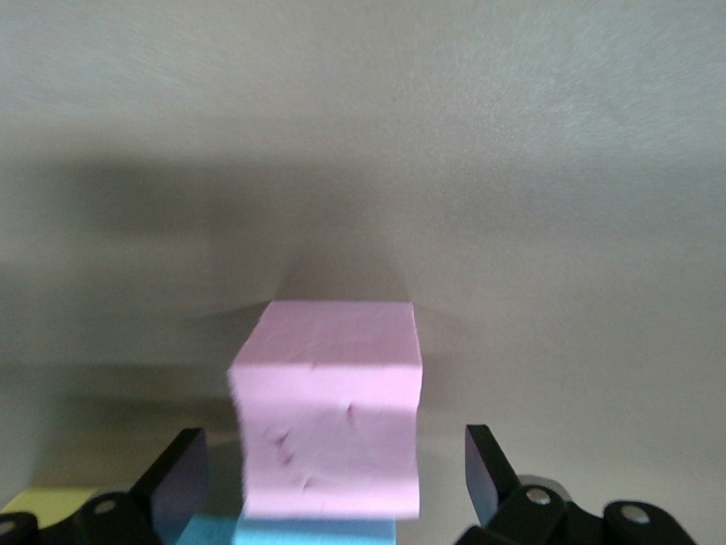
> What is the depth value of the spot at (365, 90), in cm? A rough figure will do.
17 cm
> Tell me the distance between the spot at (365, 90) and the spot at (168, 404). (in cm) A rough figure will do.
17 cm
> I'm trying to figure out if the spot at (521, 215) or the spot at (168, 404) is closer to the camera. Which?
The spot at (521, 215)
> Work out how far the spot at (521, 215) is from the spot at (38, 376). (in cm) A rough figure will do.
24 cm
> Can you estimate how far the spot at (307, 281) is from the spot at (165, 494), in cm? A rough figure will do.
10 cm
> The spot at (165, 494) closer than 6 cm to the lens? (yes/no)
No
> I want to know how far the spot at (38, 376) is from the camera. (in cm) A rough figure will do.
21 cm
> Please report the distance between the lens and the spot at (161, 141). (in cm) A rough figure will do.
18 cm
